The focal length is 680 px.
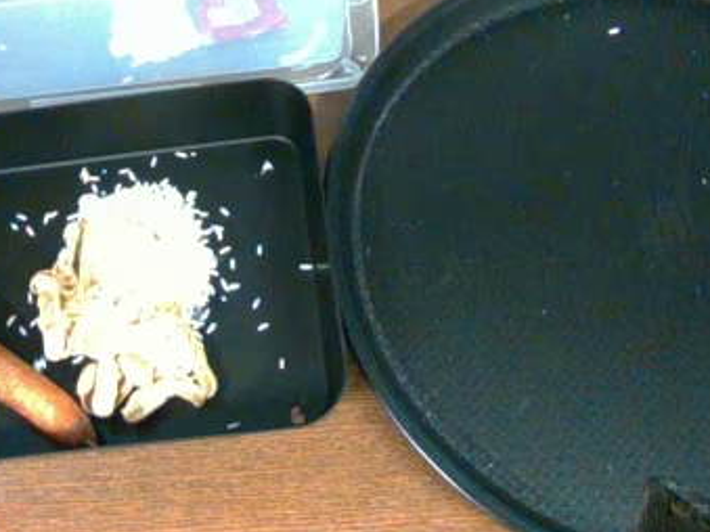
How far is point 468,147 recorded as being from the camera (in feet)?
1.270

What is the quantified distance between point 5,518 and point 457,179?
287 mm

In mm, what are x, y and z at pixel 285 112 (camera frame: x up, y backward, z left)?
(85, -376, 39)

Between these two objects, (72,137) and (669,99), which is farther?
(669,99)

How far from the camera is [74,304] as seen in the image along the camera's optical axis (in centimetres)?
34.1

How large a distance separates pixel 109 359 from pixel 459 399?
0.172m

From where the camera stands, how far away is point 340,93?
1.328 feet

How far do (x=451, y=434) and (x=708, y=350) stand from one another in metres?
0.135

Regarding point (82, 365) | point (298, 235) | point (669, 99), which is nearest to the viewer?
point (82, 365)

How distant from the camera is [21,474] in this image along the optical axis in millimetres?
316

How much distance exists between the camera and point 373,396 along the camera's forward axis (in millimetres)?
336

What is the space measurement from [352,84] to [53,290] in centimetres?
20.4

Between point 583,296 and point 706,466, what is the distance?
9.5 centimetres

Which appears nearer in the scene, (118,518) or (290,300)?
(118,518)

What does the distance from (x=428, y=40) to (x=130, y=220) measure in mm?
201

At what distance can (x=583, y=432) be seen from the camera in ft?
1.072

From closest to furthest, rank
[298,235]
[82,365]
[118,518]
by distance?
1. [118,518]
2. [82,365]
3. [298,235]

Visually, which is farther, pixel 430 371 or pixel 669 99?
pixel 669 99

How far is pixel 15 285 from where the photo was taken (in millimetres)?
353

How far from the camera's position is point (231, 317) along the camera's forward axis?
34.8 cm

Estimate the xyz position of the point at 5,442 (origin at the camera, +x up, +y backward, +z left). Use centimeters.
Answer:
(-8.7, -32.1, 17.2)

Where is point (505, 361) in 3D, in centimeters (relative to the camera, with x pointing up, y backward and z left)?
(-4.7, -34.0, -7.3)

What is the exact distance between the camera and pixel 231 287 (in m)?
0.354
